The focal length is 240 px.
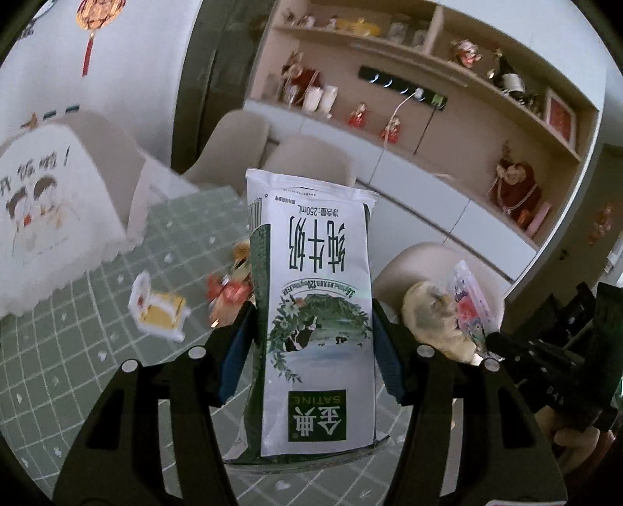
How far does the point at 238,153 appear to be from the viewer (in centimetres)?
114.3

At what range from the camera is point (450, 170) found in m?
1.024

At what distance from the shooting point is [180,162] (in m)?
1.700

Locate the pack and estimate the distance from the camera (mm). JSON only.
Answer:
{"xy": [471, 303], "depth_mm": 181}

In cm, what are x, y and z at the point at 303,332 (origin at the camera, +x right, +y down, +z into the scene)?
(-0.2, 3.6, 9.7)

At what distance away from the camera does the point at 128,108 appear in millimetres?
1167

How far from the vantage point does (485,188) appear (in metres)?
0.951

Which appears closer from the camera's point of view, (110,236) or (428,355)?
(428,355)

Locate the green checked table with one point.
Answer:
(77, 369)

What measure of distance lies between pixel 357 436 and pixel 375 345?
0.143 feet

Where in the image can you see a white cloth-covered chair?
(46, 217)

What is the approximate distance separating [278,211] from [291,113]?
1.141 m

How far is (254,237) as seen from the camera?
11.7cm

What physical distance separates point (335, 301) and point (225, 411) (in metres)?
0.238

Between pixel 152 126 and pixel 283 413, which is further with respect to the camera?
pixel 152 126

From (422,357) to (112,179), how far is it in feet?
2.016

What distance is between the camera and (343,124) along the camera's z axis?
1.064 m

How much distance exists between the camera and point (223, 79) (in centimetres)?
116.5

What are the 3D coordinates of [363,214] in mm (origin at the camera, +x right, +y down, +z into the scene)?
(29, -18, 126)

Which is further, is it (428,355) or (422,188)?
(422,188)
